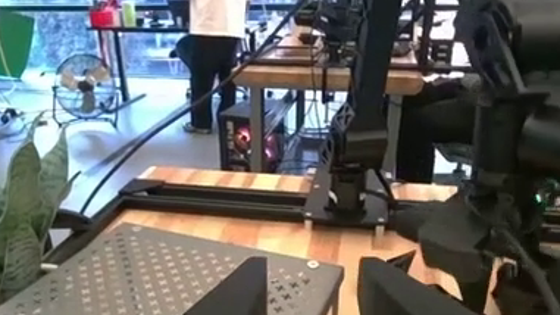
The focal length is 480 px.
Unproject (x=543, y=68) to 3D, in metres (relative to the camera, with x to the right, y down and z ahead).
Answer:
(0.189, -0.063, 0.349)

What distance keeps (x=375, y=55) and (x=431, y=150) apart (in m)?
1.696

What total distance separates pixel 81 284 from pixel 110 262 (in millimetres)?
34

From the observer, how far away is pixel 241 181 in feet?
2.893

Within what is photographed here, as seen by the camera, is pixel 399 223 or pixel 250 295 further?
pixel 399 223

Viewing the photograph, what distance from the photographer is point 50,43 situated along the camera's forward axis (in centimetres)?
449.9

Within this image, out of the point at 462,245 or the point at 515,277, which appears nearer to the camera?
the point at 462,245

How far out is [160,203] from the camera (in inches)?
30.16

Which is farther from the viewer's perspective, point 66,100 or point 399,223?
point 66,100

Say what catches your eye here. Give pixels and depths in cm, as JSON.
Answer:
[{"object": "grey stand", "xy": [137, 296], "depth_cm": 34.2}]

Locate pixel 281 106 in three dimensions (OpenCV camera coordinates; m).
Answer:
(0.008, -0.286, 2.776)

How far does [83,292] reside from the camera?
0.347 metres

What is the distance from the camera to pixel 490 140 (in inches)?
14.36

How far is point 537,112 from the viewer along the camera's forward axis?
33.5cm

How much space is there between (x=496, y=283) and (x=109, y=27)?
164.98 inches

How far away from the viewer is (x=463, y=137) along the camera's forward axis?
2.173 m

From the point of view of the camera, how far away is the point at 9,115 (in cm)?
398.9

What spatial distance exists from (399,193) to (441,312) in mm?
769
